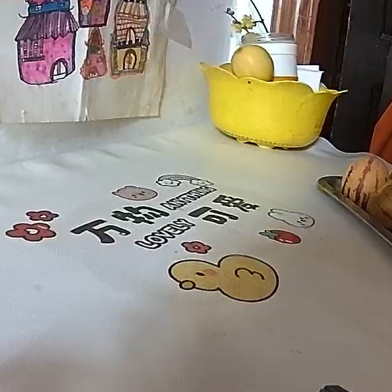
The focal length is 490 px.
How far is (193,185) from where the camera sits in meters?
0.457

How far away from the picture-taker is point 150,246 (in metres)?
0.303

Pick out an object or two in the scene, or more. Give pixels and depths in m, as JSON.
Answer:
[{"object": "tabletop", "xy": [47, 315], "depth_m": 0.211}, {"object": "yellow bowl", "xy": [268, 111], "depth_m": 0.649}]

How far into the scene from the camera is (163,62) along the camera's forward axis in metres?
0.644

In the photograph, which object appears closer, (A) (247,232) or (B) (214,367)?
(B) (214,367)

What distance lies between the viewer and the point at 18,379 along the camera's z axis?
165mm

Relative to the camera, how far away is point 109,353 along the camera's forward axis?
0.191 metres

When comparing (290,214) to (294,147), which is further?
(294,147)

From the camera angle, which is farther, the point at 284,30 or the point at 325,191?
the point at 284,30

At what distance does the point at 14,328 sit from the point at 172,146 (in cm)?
43.5

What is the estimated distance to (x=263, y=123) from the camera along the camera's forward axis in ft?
2.166

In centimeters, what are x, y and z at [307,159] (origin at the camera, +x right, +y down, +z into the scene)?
(15.6, -5.4, 66.9)

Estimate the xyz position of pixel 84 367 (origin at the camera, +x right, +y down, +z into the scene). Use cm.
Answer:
(-4.3, 6.7, 18.0)

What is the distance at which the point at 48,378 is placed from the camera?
0.169 metres

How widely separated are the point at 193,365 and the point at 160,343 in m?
0.019

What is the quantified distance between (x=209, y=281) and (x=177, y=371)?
0.085m

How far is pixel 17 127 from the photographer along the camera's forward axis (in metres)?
0.442

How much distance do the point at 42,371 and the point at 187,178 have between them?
323mm
